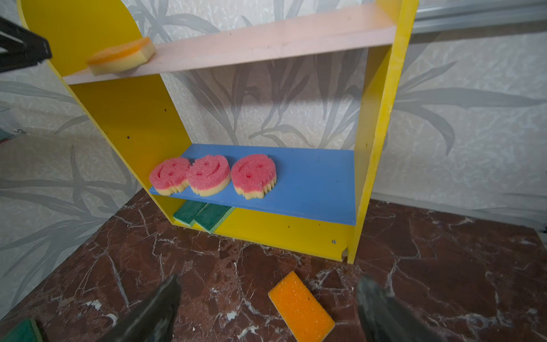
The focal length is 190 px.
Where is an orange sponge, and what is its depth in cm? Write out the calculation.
Pixel: (310, 323)
Opposite edges: (286, 323), (315, 299)
Size in the image = sqrt((315 - 286)^2 + (323 - 299)^2) = 38 px
Actual size ≈ 6.8 cm
Distance from the camera = focal length * actual size / size in the image = 190 * 6.8 / 38 = 34.0 cm
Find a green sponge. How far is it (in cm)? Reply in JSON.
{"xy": [209, 219], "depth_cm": 54.0}
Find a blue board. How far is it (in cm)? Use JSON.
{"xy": [312, 193], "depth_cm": 39.8}
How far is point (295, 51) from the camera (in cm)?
19.5
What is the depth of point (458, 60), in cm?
33.6
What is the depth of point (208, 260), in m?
0.490
